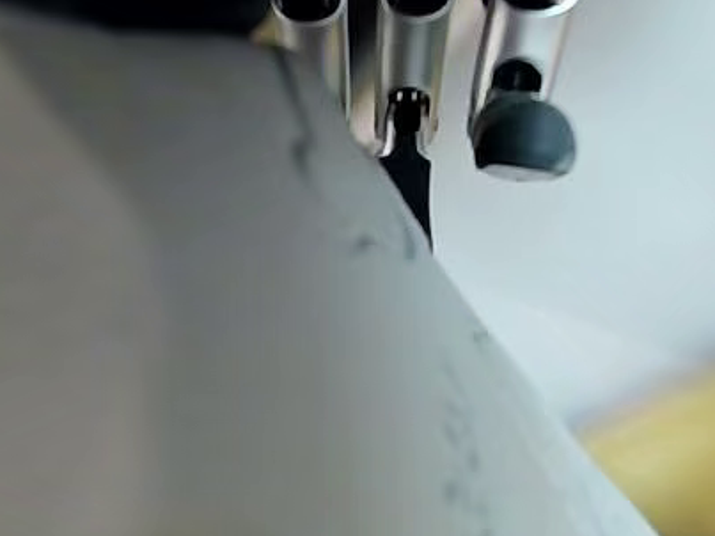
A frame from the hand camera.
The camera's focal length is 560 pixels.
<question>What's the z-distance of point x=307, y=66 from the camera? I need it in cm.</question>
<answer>6.6 cm</answer>
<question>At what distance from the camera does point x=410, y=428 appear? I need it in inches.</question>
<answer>2.1 in</answer>
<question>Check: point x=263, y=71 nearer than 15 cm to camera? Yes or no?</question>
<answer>Yes</answer>
